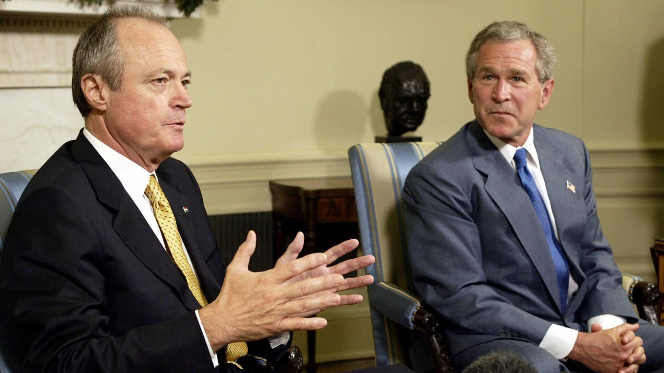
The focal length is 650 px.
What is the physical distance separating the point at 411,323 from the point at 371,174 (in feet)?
2.02

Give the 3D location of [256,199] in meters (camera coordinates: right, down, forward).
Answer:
(-0.43, 0.07, 3.73)

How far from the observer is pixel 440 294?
6.43 ft

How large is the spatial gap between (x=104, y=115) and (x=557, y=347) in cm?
138

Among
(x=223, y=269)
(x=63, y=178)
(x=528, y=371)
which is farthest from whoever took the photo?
(x=223, y=269)

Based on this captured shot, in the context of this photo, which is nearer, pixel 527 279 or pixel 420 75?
pixel 527 279

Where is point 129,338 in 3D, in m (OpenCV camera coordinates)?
(-0.40, 0.30, 1.28)

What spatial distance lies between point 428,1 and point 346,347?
85.2 inches

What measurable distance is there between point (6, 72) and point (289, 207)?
1.45 metres

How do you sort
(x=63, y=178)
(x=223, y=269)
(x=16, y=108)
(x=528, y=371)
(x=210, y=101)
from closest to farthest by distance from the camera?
(x=528, y=371)
(x=63, y=178)
(x=223, y=269)
(x=16, y=108)
(x=210, y=101)

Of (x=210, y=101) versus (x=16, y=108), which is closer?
(x=16, y=108)

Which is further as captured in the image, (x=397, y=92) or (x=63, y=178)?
(x=397, y=92)

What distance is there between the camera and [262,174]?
3732mm

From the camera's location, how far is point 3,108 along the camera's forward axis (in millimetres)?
2770

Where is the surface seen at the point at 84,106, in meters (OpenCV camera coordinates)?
(-0.59, -0.19, 1.54)

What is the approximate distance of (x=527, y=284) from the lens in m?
2.02

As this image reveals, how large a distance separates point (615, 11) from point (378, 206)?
261cm

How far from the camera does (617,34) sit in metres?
4.06

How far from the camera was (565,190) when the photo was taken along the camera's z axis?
215 cm

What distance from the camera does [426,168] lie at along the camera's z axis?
2104 millimetres

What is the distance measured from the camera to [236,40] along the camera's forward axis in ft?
12.0

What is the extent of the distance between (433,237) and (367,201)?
0.41 m

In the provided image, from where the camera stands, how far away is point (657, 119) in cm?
410
